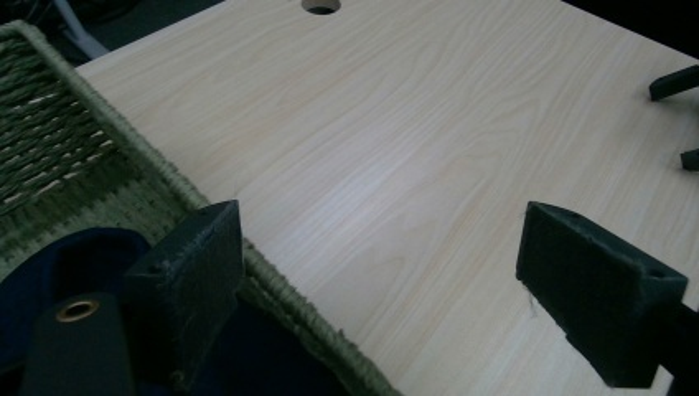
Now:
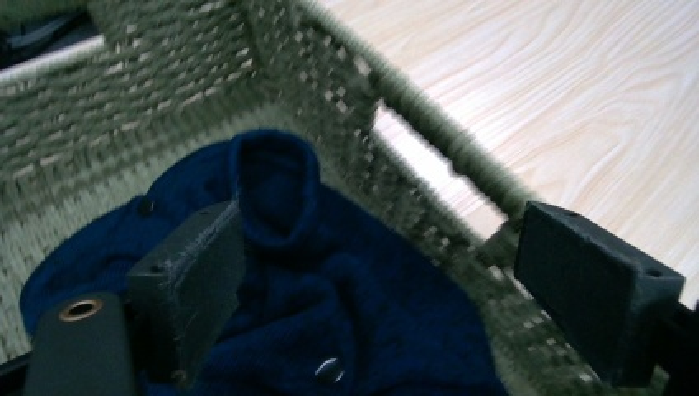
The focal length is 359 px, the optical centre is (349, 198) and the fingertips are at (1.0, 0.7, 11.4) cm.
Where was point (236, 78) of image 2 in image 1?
[98, 158]
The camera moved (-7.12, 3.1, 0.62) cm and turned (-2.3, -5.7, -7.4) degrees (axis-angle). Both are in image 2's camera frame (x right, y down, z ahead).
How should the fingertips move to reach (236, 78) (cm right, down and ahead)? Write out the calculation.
Same point in image 1: (98, 158)
Lens distortion: small
Corrected for the turn = (98, 158) rotated by (2.3, 5.7, 7.4) degrees = (154, 118)
Parallax in x = 154 - 236 = -82 px
Pixels from centre = 154 - 349 = -195 px
Depth = (focal length * move right - pixels from centre * move ahead) / parallax = (359 * (-7.12) - (-195) * 0.62) / (-82) = (-2556.08 - (-120.9)) / (-82) = -2435.18 / (-82) = 29.7 cm
Right of the camera = (x - centre x) * depth / focal length = (236 - 349) * 29.7 / 359 = -9.3 cm
Down from the camera = (y - centre y) * depth / focal length = (78 - 198) * 29.7 / 359 = -9.9 cm
From the fingertips = (right, down, depth) - fingertips = (-9.3, -9.9, 29.7) - (1.0, 0.7, 11.4) = (-10.3, -10.6, 18.3) cm
Is that point where the fingertips would close? no
